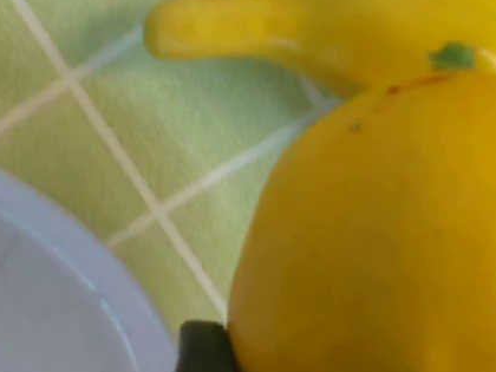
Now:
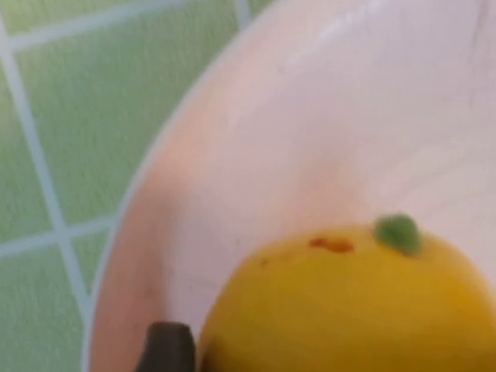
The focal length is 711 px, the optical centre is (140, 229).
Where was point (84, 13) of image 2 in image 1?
out of view
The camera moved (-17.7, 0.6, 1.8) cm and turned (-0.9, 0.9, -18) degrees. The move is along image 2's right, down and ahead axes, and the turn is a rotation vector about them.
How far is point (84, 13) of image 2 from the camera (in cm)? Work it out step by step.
Same point in image 1: out of view, so can't triangulate
Depth ≈ 14.6 cm
